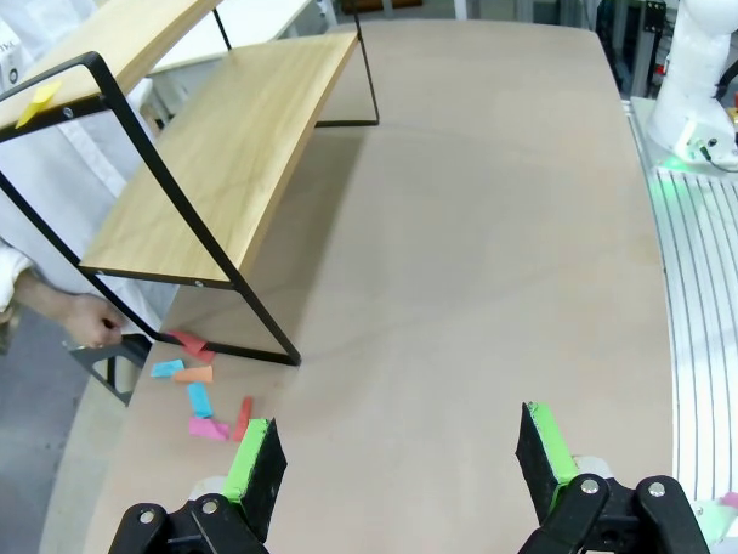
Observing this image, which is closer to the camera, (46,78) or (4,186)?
(46,78)

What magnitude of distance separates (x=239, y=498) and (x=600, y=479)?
89 millimetres

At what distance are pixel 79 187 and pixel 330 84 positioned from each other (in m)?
0.395

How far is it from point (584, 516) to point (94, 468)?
5.721ft

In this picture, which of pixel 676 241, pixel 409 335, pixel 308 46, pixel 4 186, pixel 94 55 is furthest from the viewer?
pixel 676 241

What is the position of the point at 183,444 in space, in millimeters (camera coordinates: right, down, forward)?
(-202, 180, 427)

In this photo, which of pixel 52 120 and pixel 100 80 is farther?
pixel 52 120

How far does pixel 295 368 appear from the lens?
17.94 inches

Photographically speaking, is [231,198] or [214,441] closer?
[231,198]

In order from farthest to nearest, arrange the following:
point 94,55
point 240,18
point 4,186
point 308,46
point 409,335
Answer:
1. point 240,18
2. point 308,46
3. point 409,335
4. point 4,186
5. point 94,55

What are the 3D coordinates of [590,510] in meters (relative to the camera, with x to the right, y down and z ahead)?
(0.048, 0.051, 0.078)

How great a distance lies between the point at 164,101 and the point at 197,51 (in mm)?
213

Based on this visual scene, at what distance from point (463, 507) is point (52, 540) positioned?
1736mm

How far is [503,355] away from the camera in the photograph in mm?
423

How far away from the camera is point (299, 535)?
35.7 cm

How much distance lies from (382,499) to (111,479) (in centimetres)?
32.0

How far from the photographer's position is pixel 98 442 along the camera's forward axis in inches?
53.19

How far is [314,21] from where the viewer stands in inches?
51.39

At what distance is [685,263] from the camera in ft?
1.930

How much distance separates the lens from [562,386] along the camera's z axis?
393 millimetres

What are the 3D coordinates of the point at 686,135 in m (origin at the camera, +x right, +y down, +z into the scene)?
(0.607, -0.277, 0.660)

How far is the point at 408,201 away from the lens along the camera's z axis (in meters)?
0.559

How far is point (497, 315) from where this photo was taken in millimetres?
448
